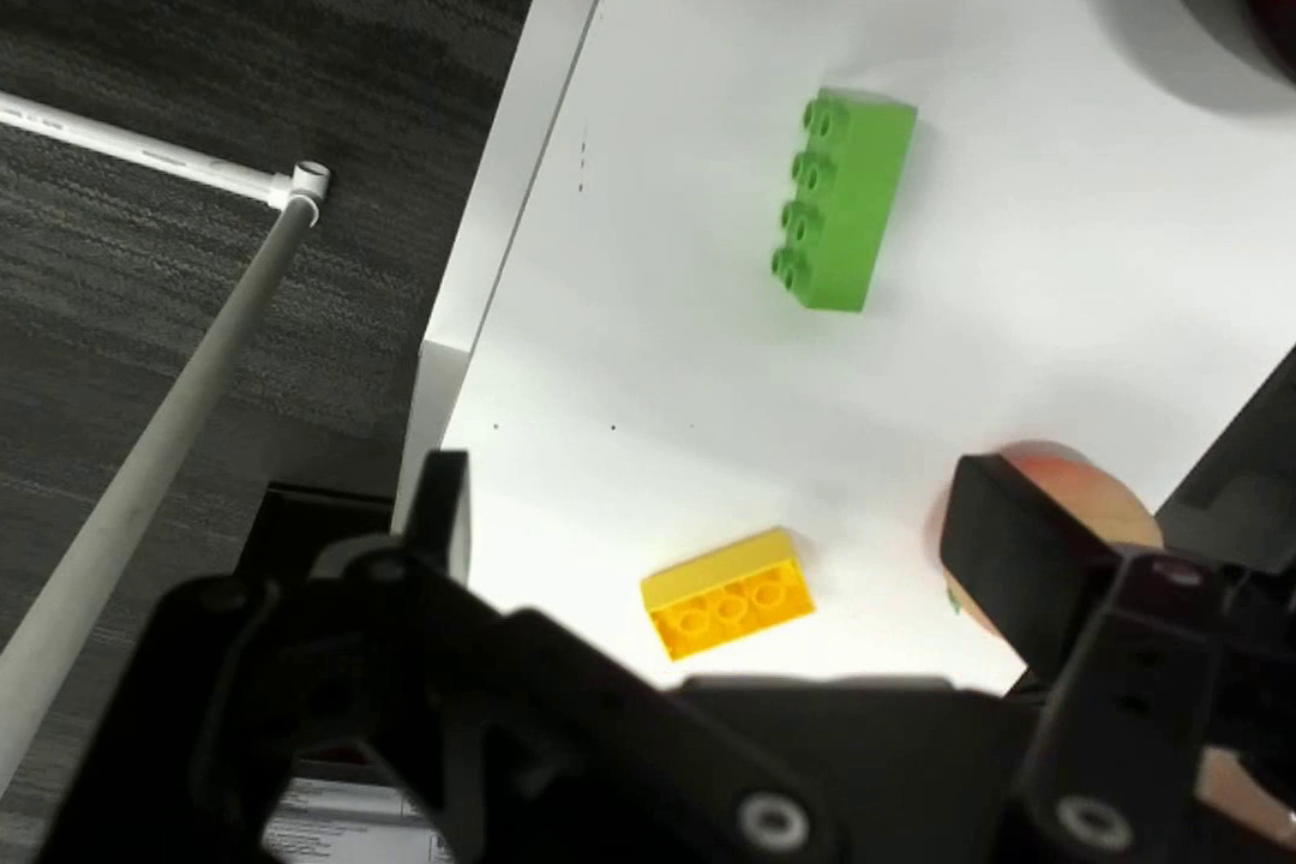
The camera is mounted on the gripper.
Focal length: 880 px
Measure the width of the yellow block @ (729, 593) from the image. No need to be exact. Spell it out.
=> Four centimetres
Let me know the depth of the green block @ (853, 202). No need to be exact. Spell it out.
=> Twenty-seven centimetres
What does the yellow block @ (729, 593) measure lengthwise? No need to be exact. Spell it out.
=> Six centimetres
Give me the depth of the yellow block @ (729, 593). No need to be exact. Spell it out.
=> Thirty-six centimetres
